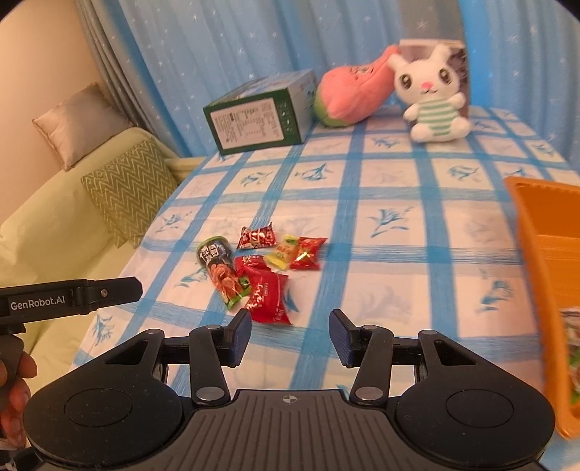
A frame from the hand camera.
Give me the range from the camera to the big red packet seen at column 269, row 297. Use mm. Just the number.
255
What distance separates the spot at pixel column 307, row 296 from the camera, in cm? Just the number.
28.1
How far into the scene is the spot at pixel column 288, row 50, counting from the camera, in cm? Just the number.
70.8
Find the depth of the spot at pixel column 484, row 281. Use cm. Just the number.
22.9
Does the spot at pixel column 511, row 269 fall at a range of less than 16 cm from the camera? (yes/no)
no
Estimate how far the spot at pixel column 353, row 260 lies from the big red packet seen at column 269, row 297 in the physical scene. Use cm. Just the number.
10.6
